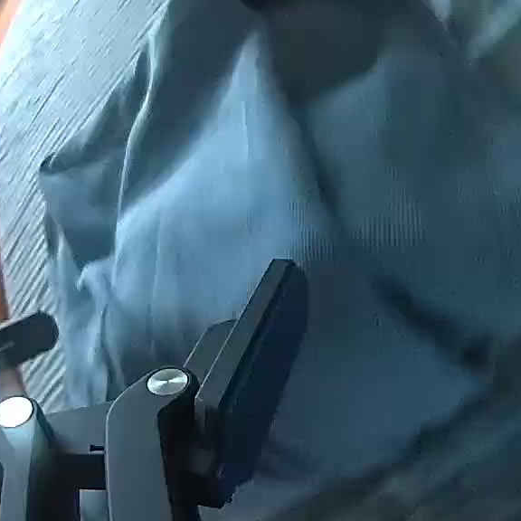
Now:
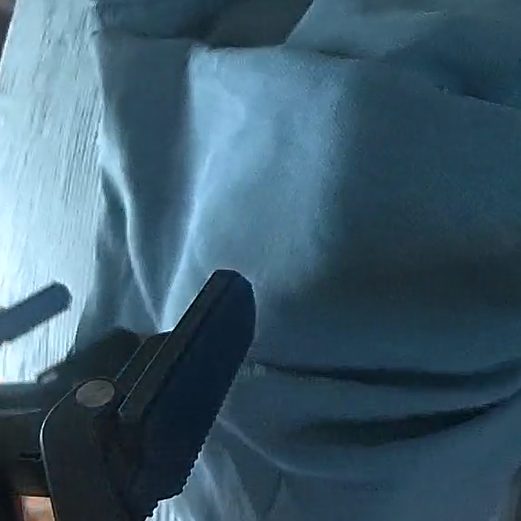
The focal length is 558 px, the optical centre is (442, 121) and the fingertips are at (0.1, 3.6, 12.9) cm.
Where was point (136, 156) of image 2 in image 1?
[162, 88]
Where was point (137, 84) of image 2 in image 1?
[195, 22]
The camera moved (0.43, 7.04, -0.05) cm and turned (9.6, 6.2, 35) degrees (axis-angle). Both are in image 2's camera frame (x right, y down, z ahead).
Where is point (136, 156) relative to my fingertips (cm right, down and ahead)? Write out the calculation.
Same point in image 1: (162, 88)
Lens distortion: large, but it mostly cancels out here
Without the rotation = (162, 88) rotated by (-9.6, -6.2, -35) degrees = (140, 379)
Shift in y = 379 - 156 = 223 px
Pixels from centre = 379 - 121 = 258 px
Depth = (focal length * move down - pixels from centre * move ahead) / shift = (558 * 7.04 - 258 * (-0.05)) / 223 = (3928.32 - (-12.9)) / 223 = 3941.22 / 223 = 17.7 cm
Right of the camera ≈ -10.9 cm
Down from the camera ≈ 1.3 cm
Offset = (right, down, depth) - fingertips = (-10.9, 1.3, 17.7) - (0.1, 3.6, 12.9) = (-11.0, -2.3, 4.8) cm
Would the fingertips close on that exact spot? no
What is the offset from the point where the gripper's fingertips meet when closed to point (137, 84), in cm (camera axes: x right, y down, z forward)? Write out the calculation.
Same point in image 1: (195, 22)
Lens distortion: large, but it mostly cancels out here
Without the rotation = (195, 22) rotated by (-9.6, -6.2, -35) degrees = (135, 296)
Shift in y = 296 - 84 = 212 px
Pixels from centre = 296 - 121 = 175 px
Depth = (focal length * move down - pixels from centre * move ahead) / shift = (558 * 7.04 - 175 * (-0.05)) / 212 = (3928.32 - (-8.75)) / 212 = 3937.07 / 212 = 18.6 cm
Right of the camera ≈ -11.4 cm
Down from the camera ≈ -1.4 cm
Offset = (right, down, depth) - fingertips = (-11.4, -1.4, 18.6) - (0.1, 3.6, 12.9) = (-11.5, -5.0, 5.7) cm
Would the fingertips close on that exact spot? no
